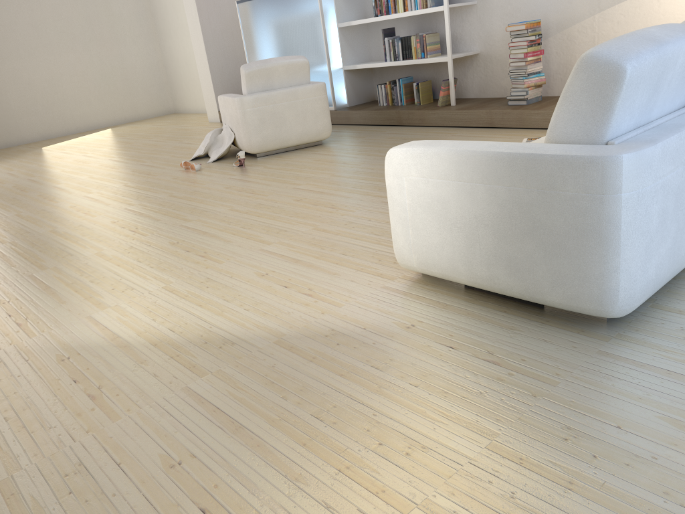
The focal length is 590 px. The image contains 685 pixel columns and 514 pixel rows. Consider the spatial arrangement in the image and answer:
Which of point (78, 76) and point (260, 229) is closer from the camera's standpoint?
point (260, 229)

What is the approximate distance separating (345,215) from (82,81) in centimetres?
875

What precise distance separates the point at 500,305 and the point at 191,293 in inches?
52.5

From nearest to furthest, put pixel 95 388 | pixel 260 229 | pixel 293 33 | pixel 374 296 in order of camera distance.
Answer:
pixel 95 388 → pixel 374 296 → pixel 260 229 → pixel 293 33

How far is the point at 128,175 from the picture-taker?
568 centimetres

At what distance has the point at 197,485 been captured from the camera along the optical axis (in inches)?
57.0

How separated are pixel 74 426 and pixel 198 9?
7806 mm

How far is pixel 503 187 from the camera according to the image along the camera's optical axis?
187cm

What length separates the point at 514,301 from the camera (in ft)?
6.98

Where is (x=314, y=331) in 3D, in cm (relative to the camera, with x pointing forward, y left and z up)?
(212, 10, -27)

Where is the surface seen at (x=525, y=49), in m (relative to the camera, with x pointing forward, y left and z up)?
(5.16, -1.59, 1.80)

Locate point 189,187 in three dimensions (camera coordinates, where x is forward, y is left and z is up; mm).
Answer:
(4758, 1226, 555)

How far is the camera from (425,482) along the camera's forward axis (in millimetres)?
1349

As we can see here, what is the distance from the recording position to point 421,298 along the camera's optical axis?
2.26 metres

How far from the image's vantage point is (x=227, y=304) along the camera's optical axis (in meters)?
2.45

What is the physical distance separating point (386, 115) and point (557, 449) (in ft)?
17.3

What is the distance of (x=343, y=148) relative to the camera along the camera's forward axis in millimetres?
5431

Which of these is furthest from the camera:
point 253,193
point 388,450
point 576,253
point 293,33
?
point 293,33

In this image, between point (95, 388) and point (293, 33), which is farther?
point (293, 33)

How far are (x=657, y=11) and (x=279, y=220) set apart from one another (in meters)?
3.54

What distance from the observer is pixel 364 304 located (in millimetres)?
2272

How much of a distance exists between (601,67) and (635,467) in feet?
3.48
